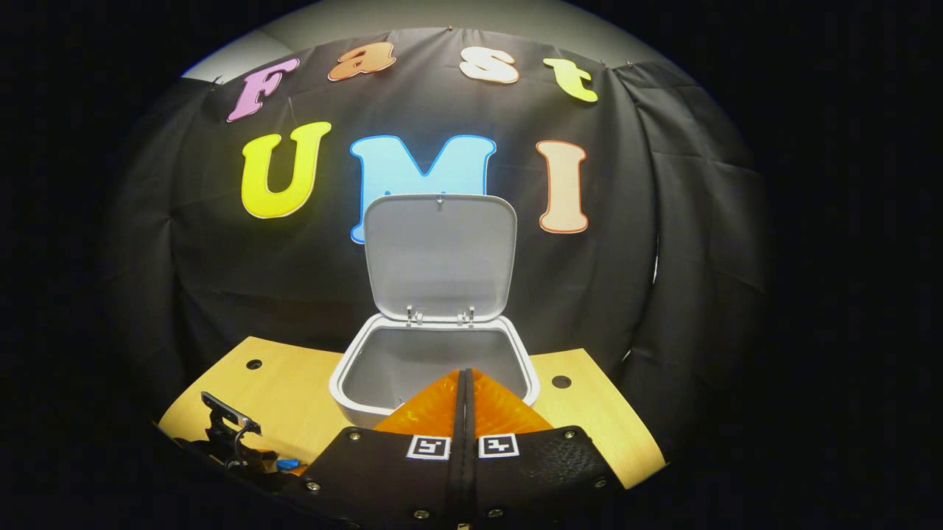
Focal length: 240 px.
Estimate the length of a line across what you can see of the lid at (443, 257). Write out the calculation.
Real span ≈ 19.3 cm
Edges: (366, 257), (513, 257)
Span in the image = 513 - 366 = 147 px
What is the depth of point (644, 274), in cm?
62.8
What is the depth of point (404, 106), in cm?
42.9
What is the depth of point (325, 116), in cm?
39.7
